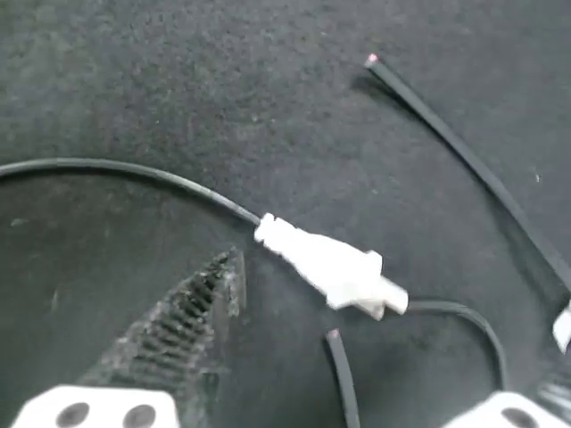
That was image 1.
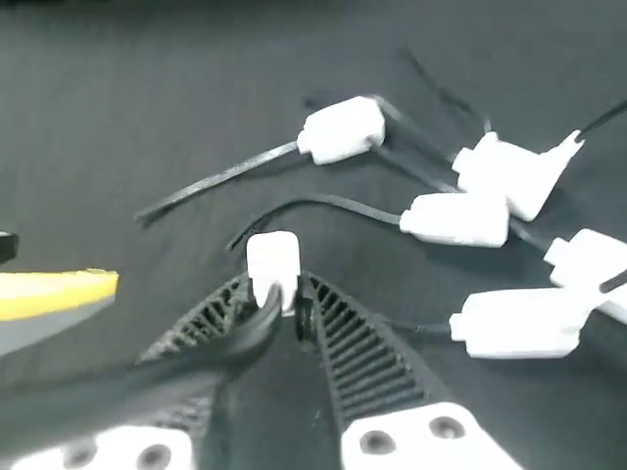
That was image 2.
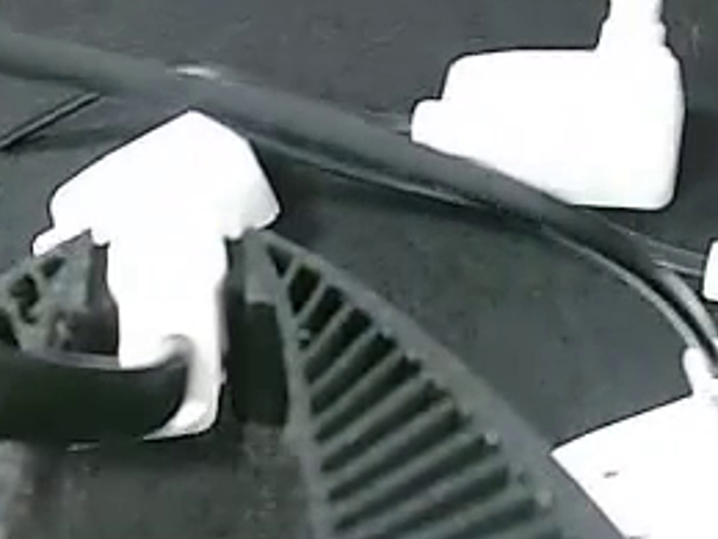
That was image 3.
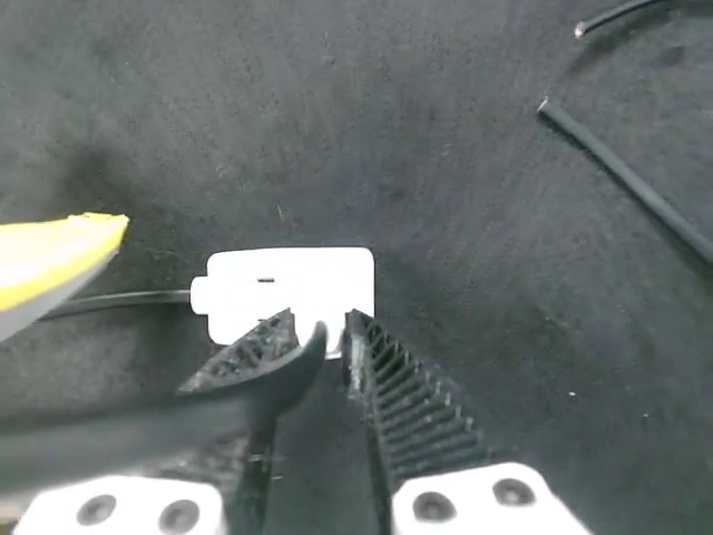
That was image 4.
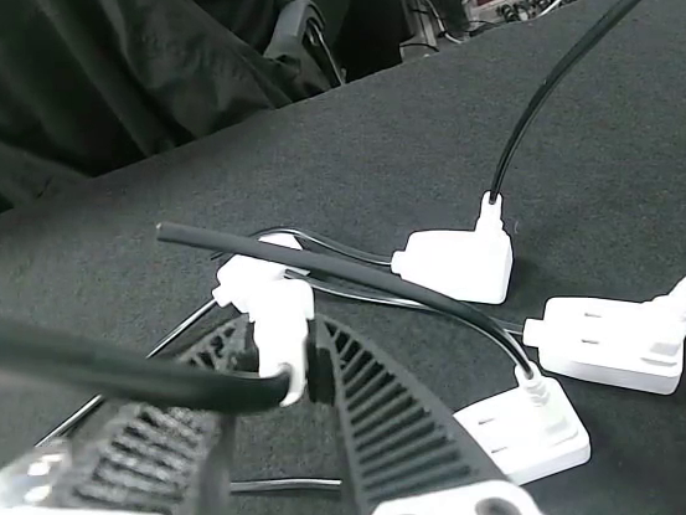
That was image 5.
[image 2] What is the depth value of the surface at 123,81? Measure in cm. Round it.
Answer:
40 centimetres
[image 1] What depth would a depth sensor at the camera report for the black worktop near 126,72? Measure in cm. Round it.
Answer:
13 centimetres
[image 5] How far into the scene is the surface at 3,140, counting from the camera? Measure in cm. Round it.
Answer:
43 centimetres
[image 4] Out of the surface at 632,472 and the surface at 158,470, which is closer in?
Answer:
The surface at 158,470
